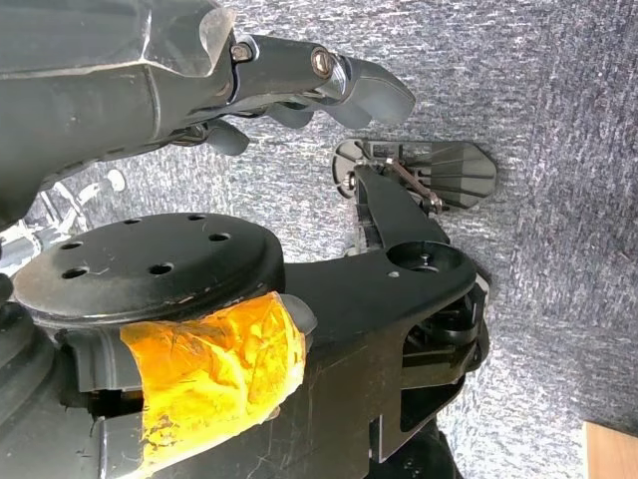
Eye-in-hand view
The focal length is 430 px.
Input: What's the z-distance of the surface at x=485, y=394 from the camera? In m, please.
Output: 0.718m
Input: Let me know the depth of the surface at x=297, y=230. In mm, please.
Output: 762mm
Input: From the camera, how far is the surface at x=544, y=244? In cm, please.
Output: 58.2cm
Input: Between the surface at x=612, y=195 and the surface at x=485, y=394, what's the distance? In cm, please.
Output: 37.0cm
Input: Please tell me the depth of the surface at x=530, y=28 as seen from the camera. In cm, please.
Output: 49.7cm
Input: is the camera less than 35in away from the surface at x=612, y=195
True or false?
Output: True
